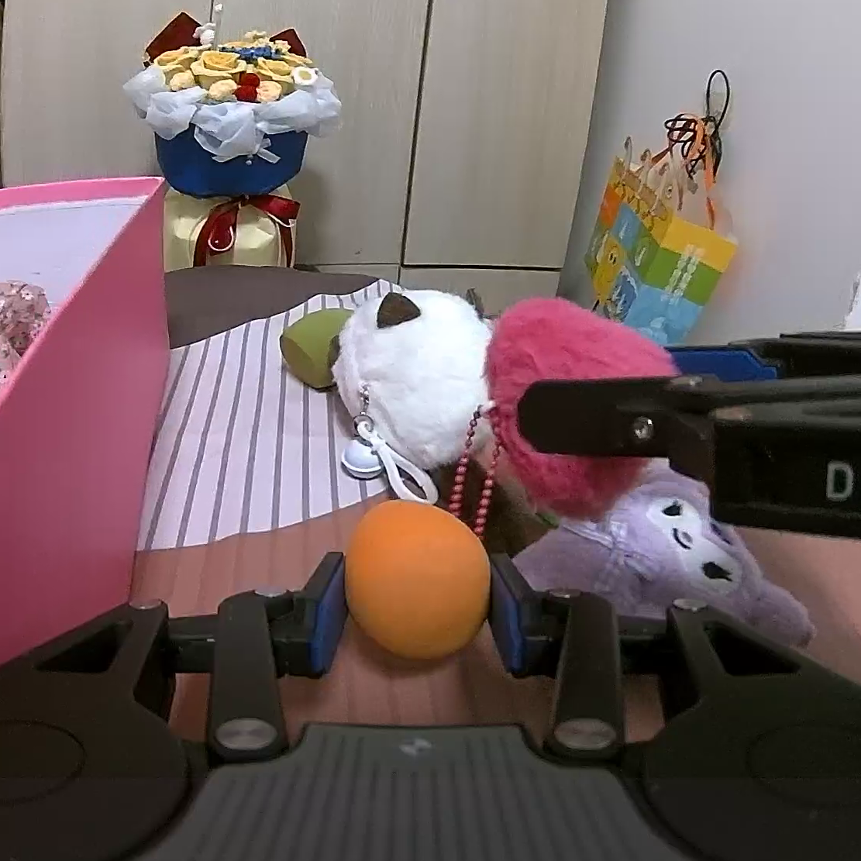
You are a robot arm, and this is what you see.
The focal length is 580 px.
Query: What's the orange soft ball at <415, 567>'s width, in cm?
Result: 3.5 cm or so.
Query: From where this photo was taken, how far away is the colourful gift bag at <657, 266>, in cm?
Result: It's about 67.4 cm away.
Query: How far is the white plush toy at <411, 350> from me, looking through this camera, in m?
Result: The depth is 0.240 m.
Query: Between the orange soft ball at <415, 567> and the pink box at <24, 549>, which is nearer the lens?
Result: The closer one is the pink box.
